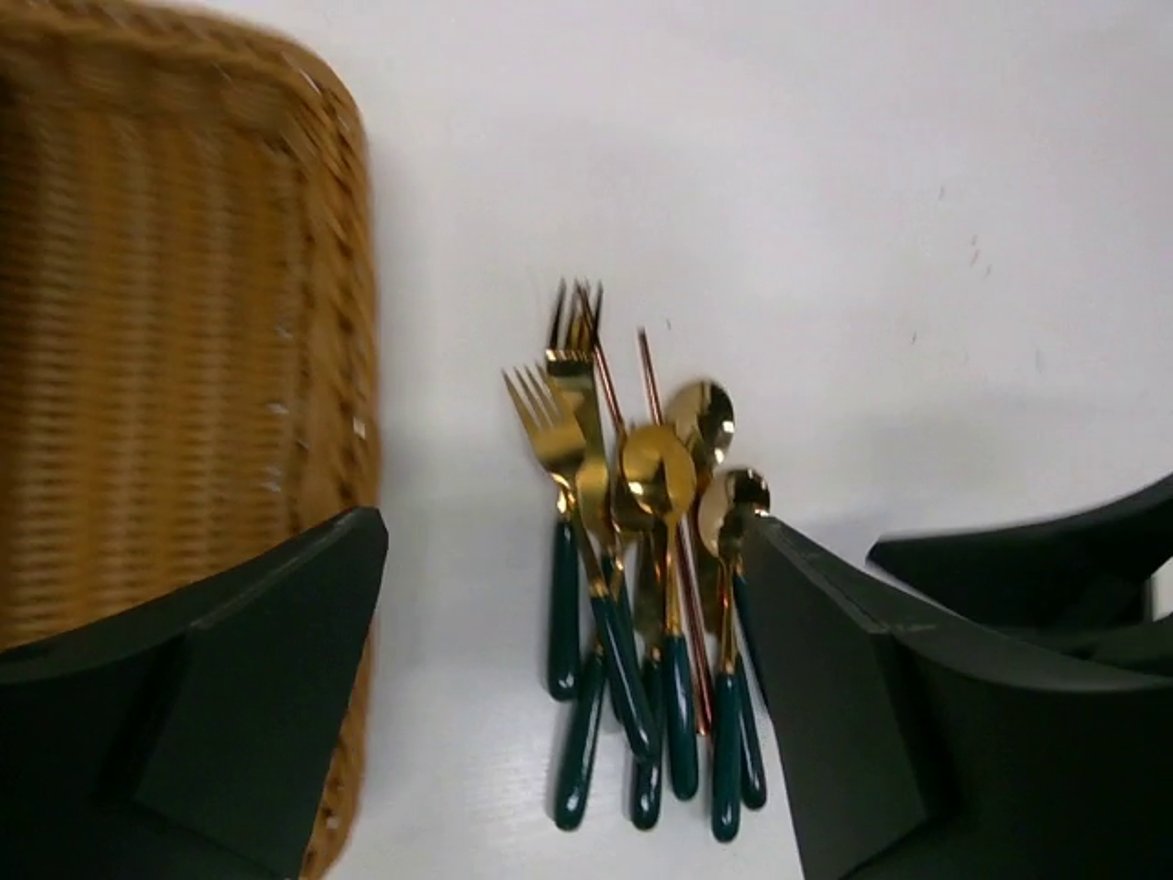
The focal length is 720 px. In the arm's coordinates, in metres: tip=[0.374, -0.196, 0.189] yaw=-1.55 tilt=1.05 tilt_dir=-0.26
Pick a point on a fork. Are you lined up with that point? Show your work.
Fork: pixel (543, 407)
Going straight down, the gripper lands at: (396, 521)
Offset right in the picture ~ 0.064 m
Offset up in the picture ~ 0.053 m
Picture right, in the arm's axes = (cos(yaw), sin(yaw)) = (cos(-1.55), sin(-1.55)) = (0.021, -1.000)
Picture up, in the arm's axes = (-sin(yaw), cos(yaw)) = (1.000, 0.021)
Move = offset right * picture right + offset up * picture up = 0.064 * (0.021, -1.000) + 0.053 * (1.000, 0.021) = (0.054, -0.063) m
Target = tip + move = (0.374, -0.196) + (0.054, -0.063) = (0.428, -0.259) m
Length of the move = sqrt(0.054**2 + (-0.063)**2) = 0.083 m
Lined up (within 0.02 m)? 0.083 >= 0.02, so no
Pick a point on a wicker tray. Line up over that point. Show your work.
Wicker tray: pixel (189, 279)
Going straight down, the gripper lands at: (396, 521)
Offset right in the picture ~ -0.084 m
Offset up in the picture ~ 0.092 m
Picture right, in the arm's axes = (cos(yaw), sin(yaw)) = (cos(-1.55), sin(-1.55)) = (0.021, -1.000)
Picture up, in the arm's axes = (-sin(yaw), cos(yaw)) = (1.000, 0.021)
Move = offset right * picture right + offset up * picture up = -0.084 * (0.021, -1.000) + 0.092 * (1.000, 0.021) = (0.090, 0.086) m
Target = tip + move = (0.374, -0.196) + (0.090, 0.086) = (0.464, -0.110) m
Length of the move = sqrt(0.090**2 + 0.086**2) = 0.124 m
Lined up already (within 0.02 m)? 0.124 >= 0.02, so no
